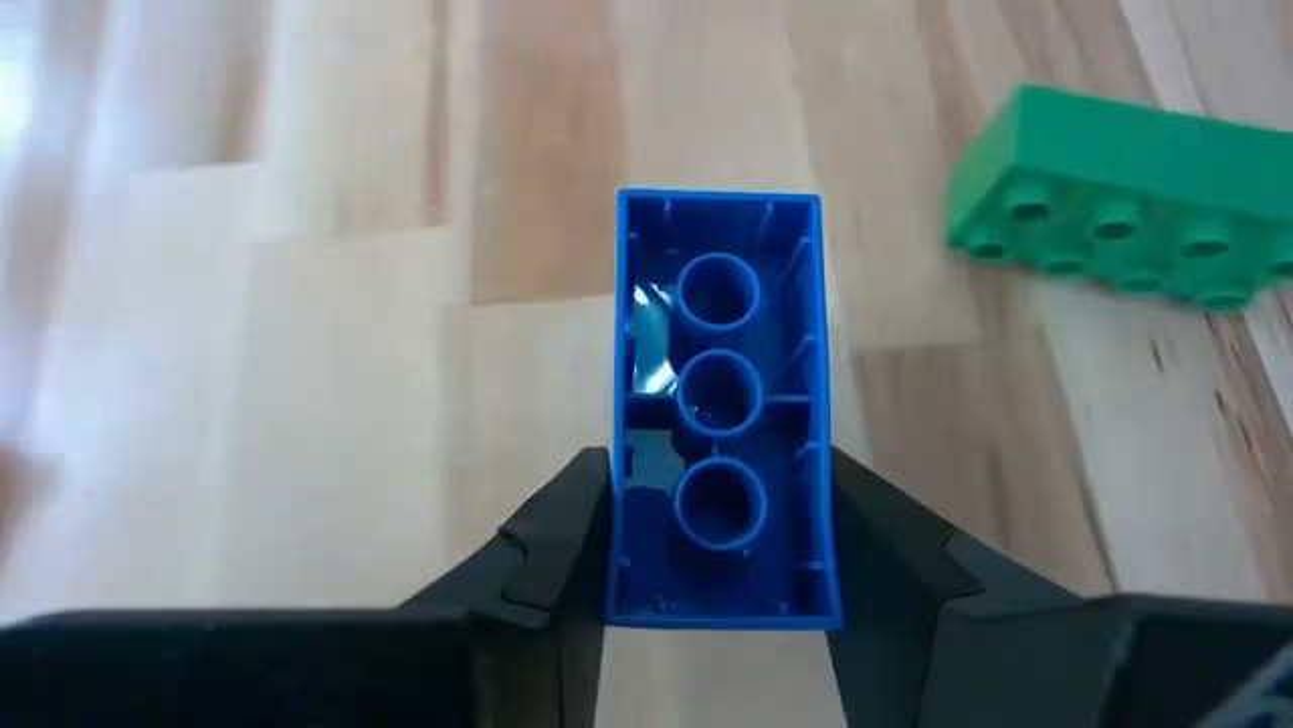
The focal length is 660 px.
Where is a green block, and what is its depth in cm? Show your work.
Pixel: (1114, 193)
Edge pixels: (1110, 286), (1143, 107)
Size in the image = sqrt((1143 - 1110)^2 + (286 - 107)^2) = 182 px
Actual size ≈ 3.6 cm
Depth = focal length * actual size / size in the image = 660 * 3.6 / 182 = 13.1 cm
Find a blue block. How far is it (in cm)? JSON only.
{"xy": [716, 405], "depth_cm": 9.6}
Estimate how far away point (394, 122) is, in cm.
16.1
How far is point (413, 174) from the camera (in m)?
0.16
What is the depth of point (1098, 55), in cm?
16.1
